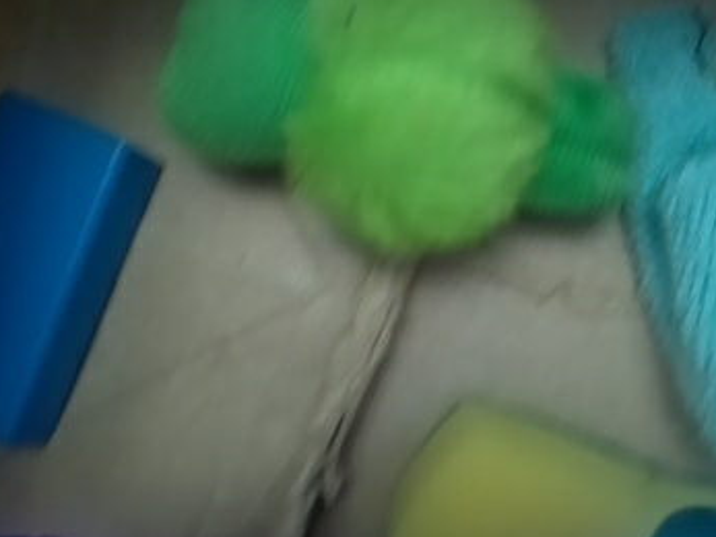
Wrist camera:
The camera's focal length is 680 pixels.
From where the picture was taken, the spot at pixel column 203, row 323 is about 13.9 centimeters away.
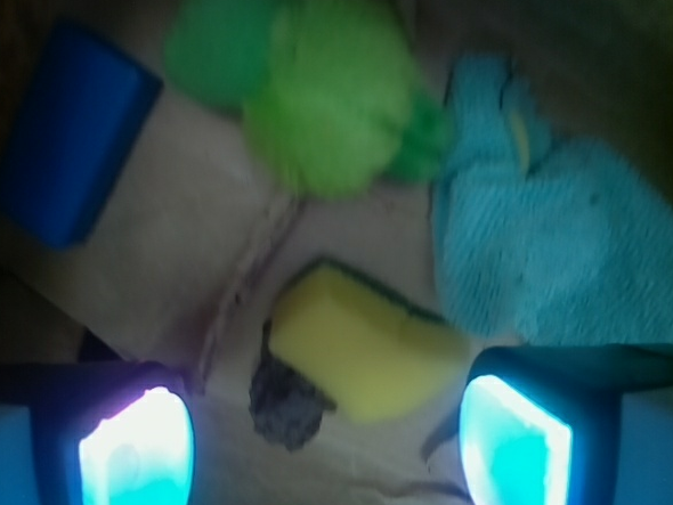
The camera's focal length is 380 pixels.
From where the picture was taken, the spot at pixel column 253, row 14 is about 7.9 centimeters away.
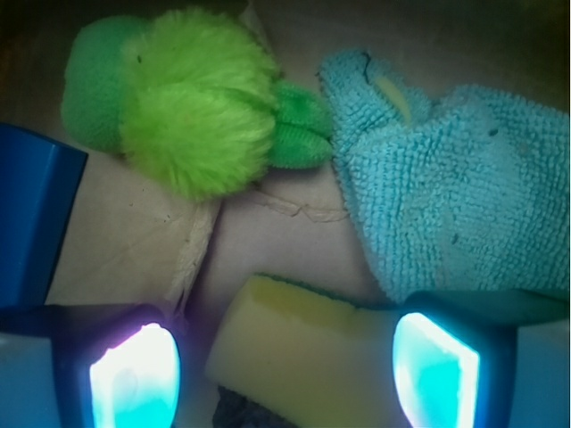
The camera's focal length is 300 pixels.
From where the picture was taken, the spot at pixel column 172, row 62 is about 6.4 centimeters away.
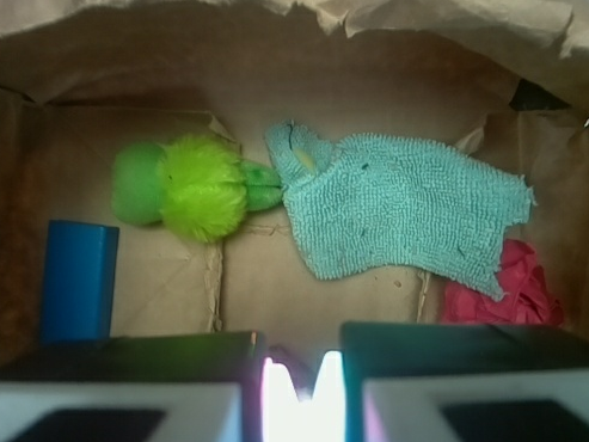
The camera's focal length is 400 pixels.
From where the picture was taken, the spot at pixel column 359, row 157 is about 19.0 centimeters away.
